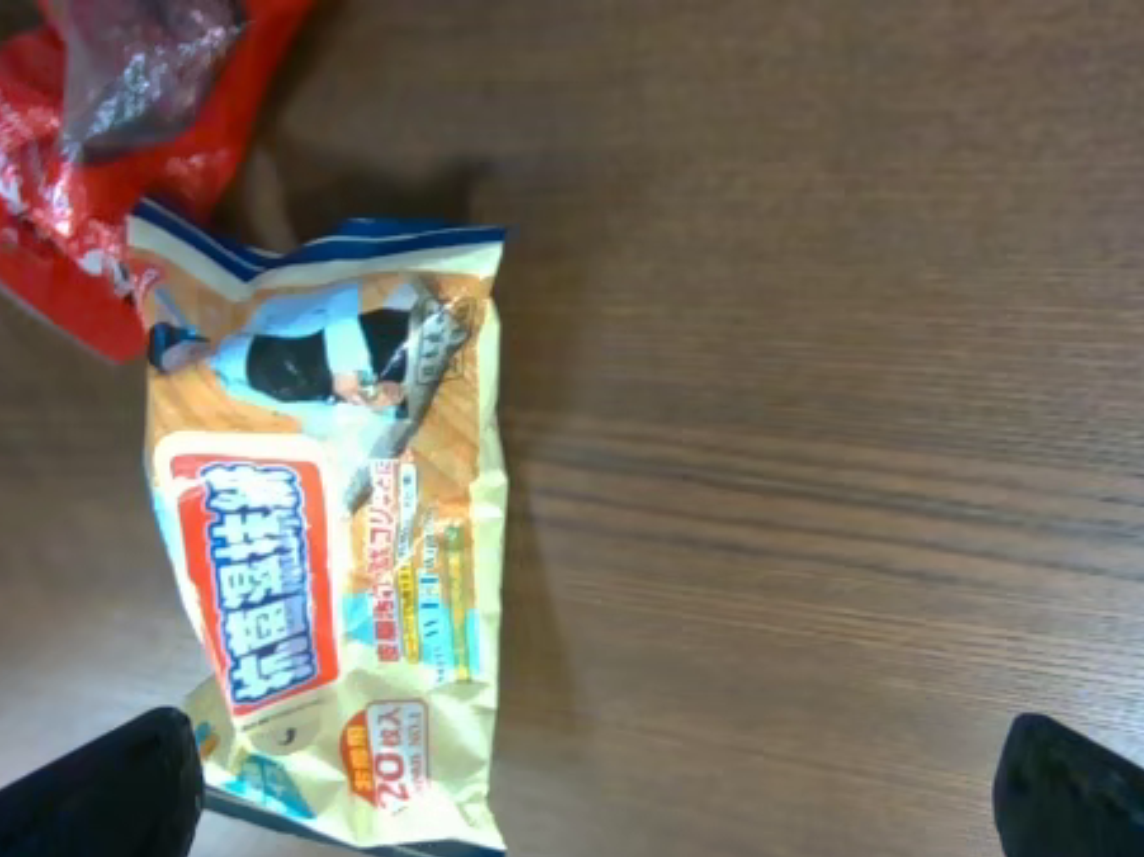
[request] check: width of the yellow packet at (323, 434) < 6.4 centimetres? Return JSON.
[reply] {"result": false}
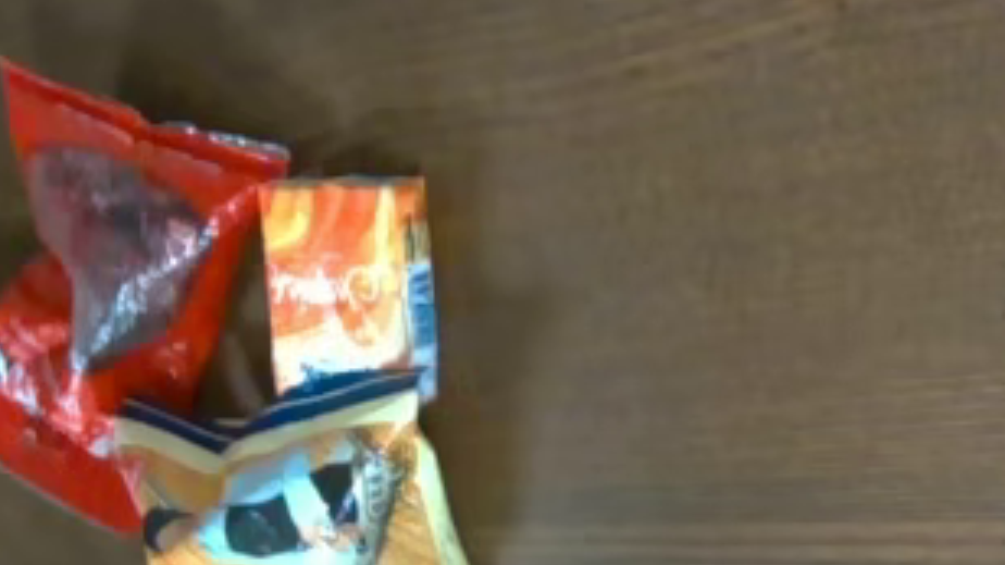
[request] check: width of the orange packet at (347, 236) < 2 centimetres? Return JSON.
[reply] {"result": false}
